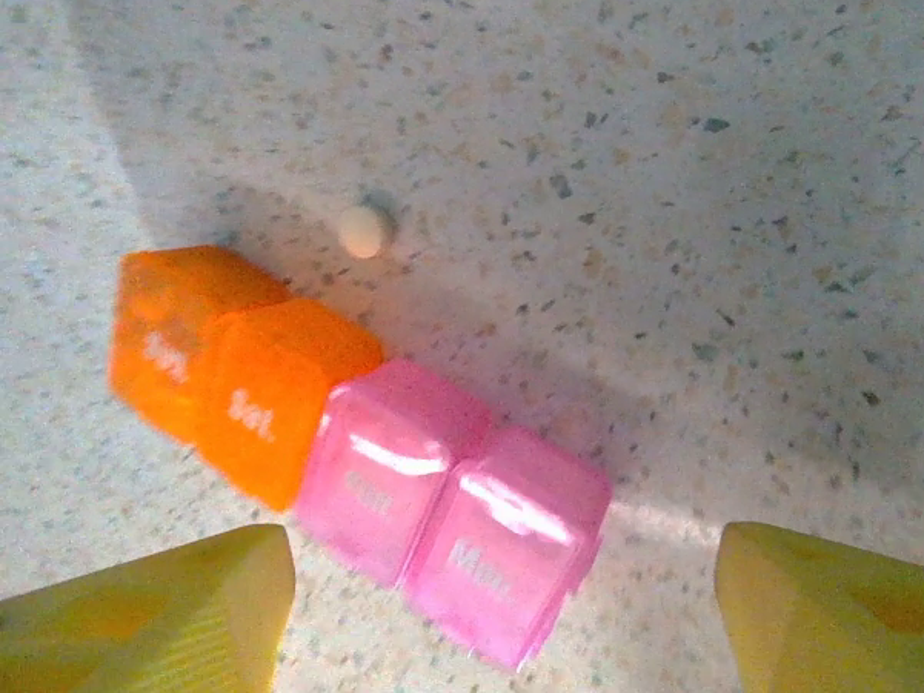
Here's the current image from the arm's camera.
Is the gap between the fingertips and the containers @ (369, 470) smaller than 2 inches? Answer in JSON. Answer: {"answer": true}
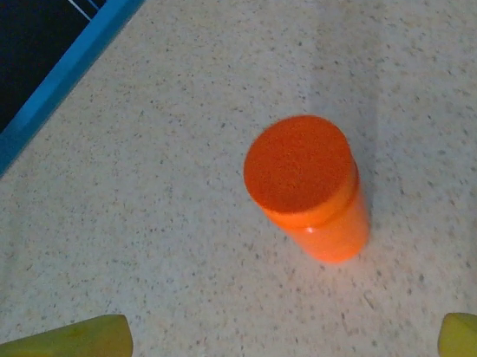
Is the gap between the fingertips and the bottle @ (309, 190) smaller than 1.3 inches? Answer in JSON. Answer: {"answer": false}
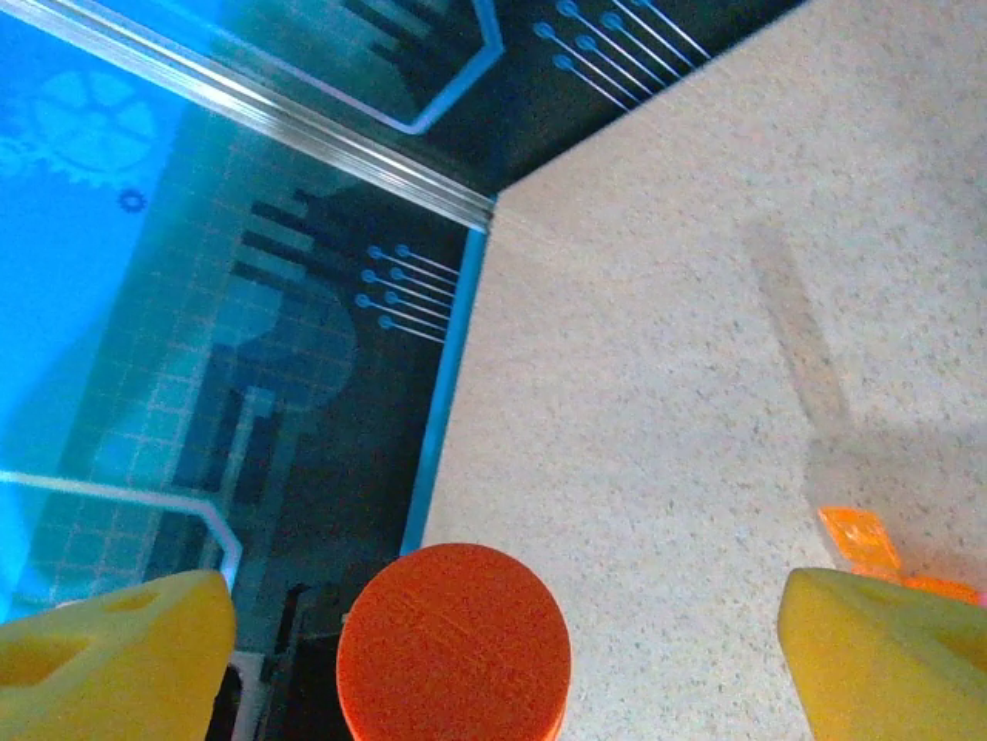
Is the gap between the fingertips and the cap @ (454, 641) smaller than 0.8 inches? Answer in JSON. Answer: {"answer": false}
